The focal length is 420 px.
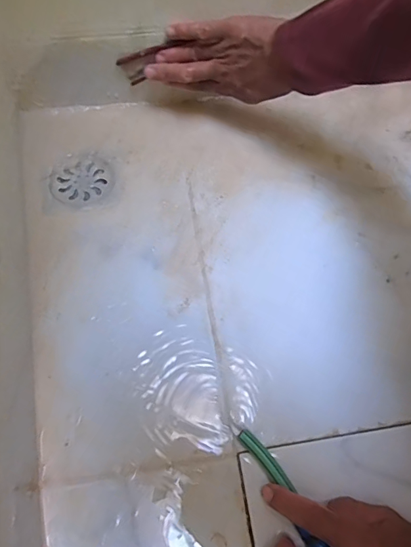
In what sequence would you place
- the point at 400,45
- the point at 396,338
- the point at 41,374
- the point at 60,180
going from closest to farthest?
the point at 400,45 < the point at 41,374 < the point at 396,338 < the point at 60,180

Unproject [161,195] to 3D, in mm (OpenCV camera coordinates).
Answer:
(-54, -95, 512)

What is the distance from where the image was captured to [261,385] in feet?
1.392

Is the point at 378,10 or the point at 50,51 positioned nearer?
the point at 378,10

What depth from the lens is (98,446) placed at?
0.389 meters

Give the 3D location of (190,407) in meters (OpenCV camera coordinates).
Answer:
(-0.015, 0.131, 0.409)

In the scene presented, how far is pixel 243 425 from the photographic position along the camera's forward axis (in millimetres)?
404

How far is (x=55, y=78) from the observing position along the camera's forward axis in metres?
0.517

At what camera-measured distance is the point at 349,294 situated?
0.473 m

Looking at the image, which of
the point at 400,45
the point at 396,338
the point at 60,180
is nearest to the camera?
the point at 400,45

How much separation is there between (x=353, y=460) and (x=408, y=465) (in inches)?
2.05

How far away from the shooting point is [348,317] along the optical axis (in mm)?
465

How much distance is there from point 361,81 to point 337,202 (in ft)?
0.525

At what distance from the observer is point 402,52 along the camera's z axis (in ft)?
1.082

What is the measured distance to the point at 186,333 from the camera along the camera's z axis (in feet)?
1.445

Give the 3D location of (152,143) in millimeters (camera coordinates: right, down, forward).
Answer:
(-69, -169, 543)

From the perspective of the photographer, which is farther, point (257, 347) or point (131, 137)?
point (131, 137)

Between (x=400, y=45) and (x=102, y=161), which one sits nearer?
(x=400, y=45)

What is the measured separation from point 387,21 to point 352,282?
0.257 metres

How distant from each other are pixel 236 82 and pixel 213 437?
1.266ft

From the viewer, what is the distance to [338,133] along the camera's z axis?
1.838 feet

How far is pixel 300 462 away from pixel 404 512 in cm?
10.0

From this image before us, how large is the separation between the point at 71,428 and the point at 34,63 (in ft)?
1.361
